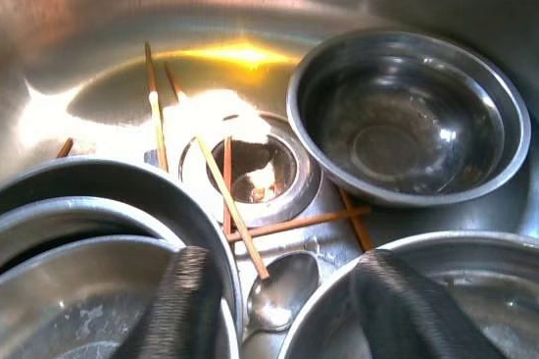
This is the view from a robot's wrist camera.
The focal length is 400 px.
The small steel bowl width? Approximately 160 millimeters.
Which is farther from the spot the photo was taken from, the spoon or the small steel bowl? The small steel bowl.
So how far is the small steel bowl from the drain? Approximately 126 millimeters.
